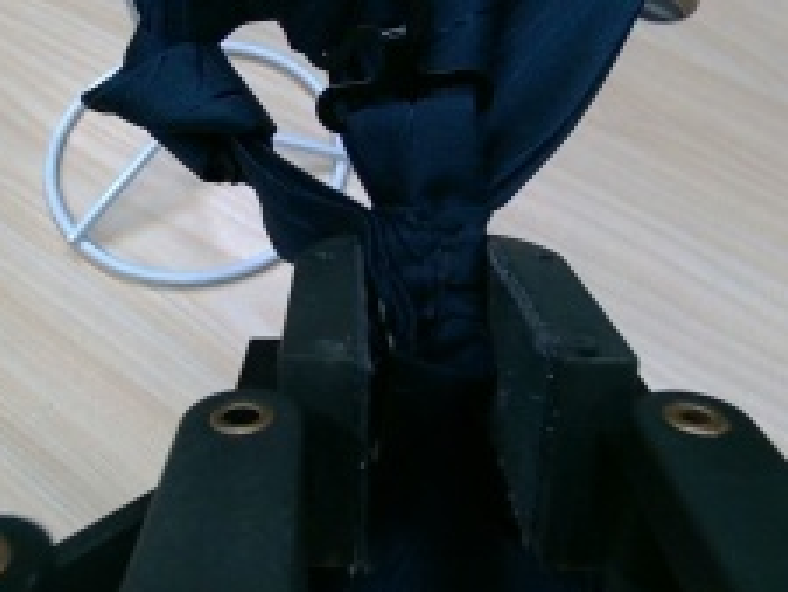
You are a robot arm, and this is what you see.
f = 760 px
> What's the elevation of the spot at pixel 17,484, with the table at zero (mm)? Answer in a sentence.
It's 0 millimetres up.
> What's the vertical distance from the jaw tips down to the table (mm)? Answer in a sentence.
I'd estimate 179 millimetres.
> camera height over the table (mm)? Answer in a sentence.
The camera is at 278 millimetres.
